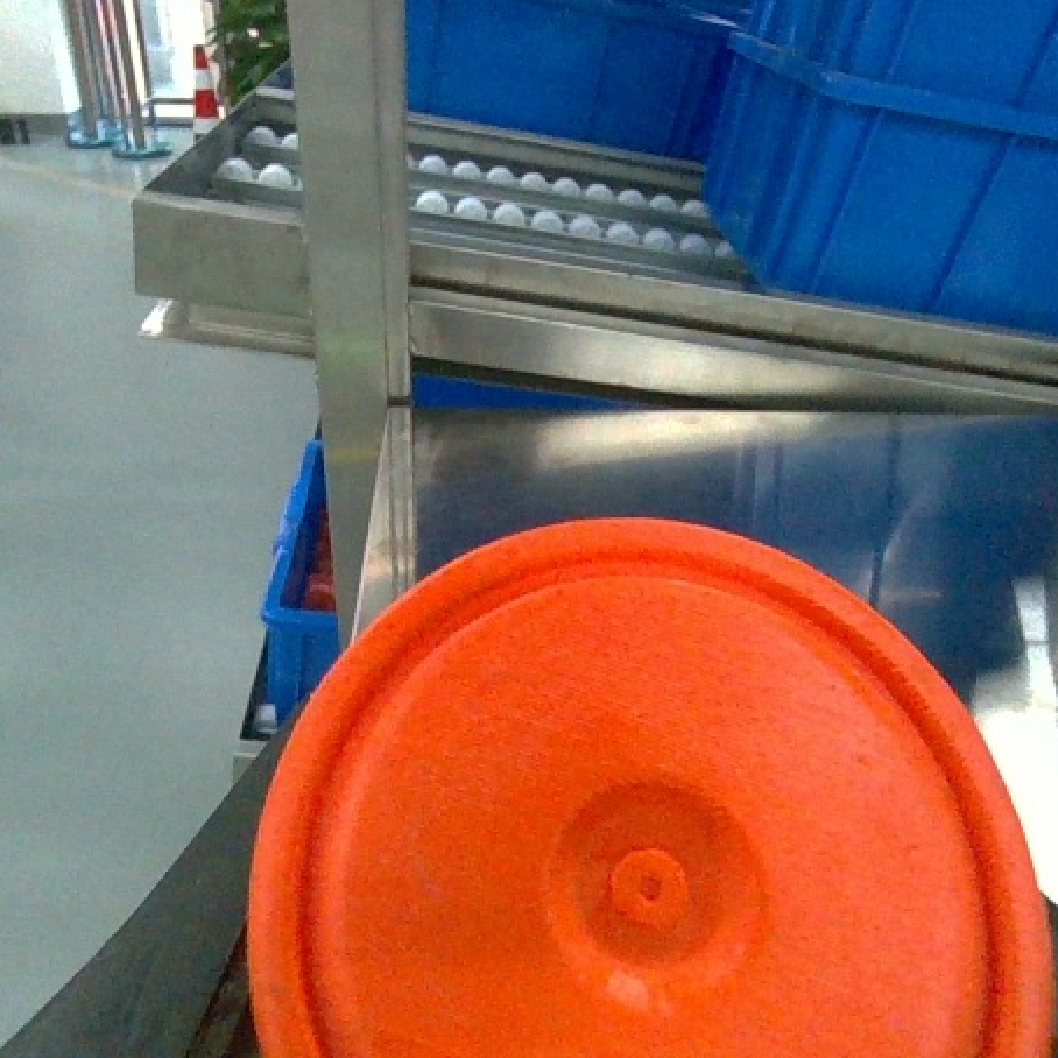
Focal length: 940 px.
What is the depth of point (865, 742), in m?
0.06
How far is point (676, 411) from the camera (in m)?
0.67
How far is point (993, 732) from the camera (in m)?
0.41
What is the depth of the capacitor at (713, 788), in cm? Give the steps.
True size ~ 5.0 cm
Endpoints: (271, 788), (1003, 788)
Size in pixels = 1003 - 271 = 732 px
Distance = focal length * true size / size in pixels = 940 * 5.0 / 732 = 6.4 cm
